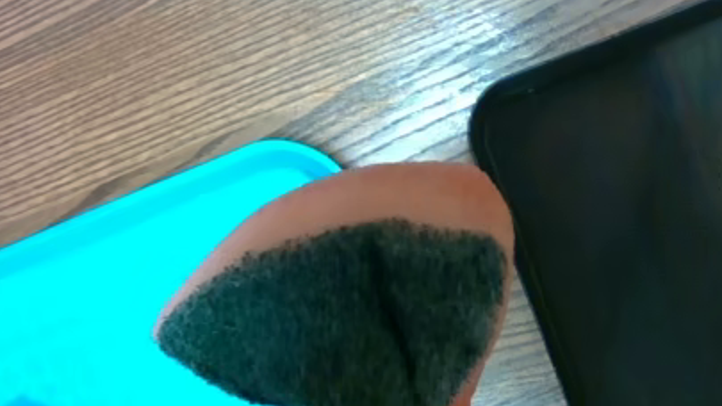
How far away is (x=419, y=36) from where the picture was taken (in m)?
0.309

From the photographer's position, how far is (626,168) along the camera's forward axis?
29.4 centimetres

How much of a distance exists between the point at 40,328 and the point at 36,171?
9.6 centimetres

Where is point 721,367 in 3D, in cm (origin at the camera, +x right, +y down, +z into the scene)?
(19.3, 8.8, 29.4)

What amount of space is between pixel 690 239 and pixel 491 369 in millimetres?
127

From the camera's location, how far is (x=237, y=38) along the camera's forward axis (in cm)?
32.6

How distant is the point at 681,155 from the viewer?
289 millimetres

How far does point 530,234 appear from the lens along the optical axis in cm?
30.6

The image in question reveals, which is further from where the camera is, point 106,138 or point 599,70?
point 106,138

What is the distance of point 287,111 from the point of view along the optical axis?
32.5 cm

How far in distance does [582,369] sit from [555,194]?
0.320ft

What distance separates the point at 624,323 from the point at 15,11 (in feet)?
1.268

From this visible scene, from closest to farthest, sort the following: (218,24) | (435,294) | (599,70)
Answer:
(435,294) < (599,70) < (218,24)

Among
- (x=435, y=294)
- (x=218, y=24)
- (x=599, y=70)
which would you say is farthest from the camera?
(x=218, y=24)

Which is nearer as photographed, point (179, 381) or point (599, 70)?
point (599, 70)

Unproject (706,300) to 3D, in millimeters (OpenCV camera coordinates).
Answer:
(183, 51, 293)

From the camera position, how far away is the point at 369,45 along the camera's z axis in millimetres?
314

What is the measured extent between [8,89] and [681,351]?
411 millimetres

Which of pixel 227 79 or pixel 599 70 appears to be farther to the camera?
pixel 227 79

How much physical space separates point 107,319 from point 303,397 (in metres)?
0.317

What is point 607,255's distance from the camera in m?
0.300

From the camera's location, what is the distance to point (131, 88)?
340mm

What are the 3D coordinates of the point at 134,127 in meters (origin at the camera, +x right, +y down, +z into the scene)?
(-0.129, -0.043, 0.341)
